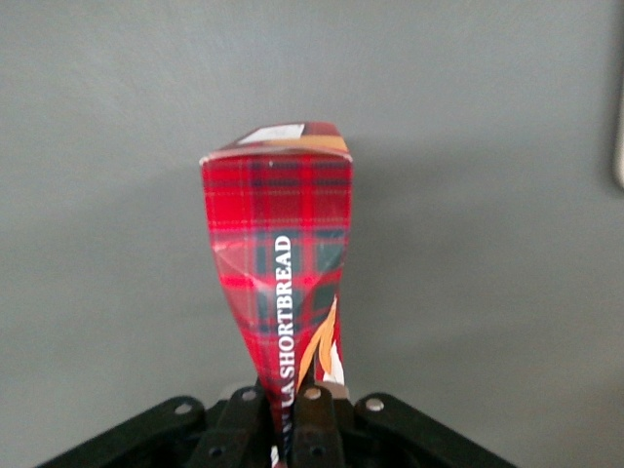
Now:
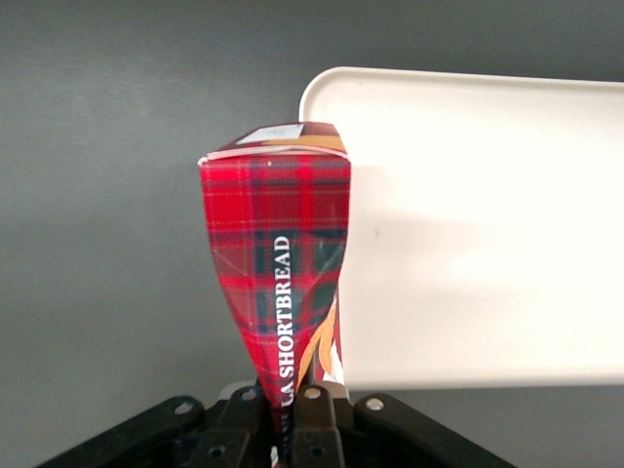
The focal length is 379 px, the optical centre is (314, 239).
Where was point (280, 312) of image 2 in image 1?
moved
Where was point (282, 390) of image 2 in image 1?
moved
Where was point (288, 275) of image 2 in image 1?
moved
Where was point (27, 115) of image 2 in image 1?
out of view
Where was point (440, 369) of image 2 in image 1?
out of view
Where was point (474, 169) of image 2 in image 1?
out of view
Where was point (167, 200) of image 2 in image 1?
[489, 13]
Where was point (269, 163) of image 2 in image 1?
moved
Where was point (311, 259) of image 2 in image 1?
moved
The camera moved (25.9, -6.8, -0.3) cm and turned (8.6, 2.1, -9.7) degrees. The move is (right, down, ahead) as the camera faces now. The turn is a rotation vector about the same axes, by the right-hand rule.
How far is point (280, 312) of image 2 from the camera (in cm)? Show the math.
In image 1: it moved, so can't triangulate
Depth ≈ 10.5 cm
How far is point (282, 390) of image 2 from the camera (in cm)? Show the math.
In image 1: it moved, so can't triangulate
Depth ≈ 11.5 cm
